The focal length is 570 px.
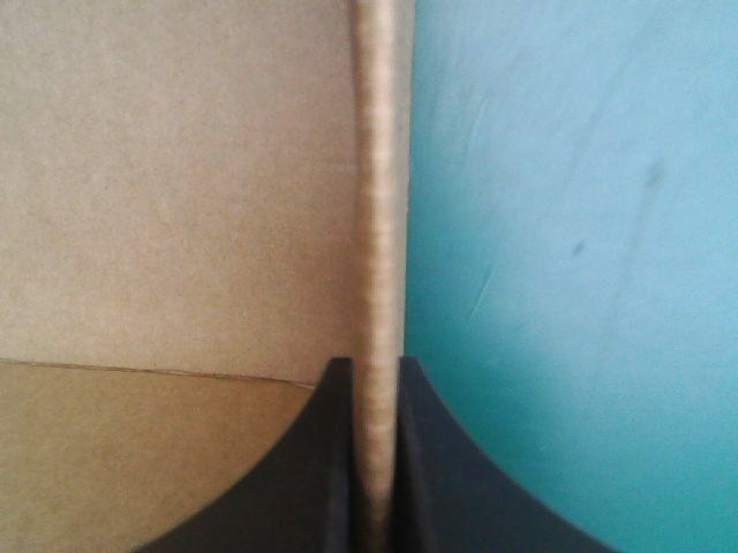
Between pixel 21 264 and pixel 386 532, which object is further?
pixel 21 264

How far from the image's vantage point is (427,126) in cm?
22.7

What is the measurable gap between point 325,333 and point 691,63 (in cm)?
17.2

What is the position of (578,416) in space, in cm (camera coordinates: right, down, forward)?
(9.0, 7.1, 24.4)

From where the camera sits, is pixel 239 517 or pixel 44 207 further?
pixel 44 207

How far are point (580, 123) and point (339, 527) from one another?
0.640 ft

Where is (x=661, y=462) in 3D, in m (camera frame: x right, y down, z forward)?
(0.124, 0.090, 0.243)

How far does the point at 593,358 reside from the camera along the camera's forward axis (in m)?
0.239

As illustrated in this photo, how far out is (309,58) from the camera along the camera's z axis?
0.212 meters

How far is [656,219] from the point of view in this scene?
8.89 inches

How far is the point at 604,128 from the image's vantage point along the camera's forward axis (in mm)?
220

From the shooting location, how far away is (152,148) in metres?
0.227

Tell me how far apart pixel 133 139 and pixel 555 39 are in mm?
167

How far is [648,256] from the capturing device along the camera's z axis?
0.751 feet

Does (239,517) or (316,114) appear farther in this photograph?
(316,114)

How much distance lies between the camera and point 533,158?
0.226 meters

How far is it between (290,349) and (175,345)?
49 mm

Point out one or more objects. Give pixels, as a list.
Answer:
- wall [378, 172]
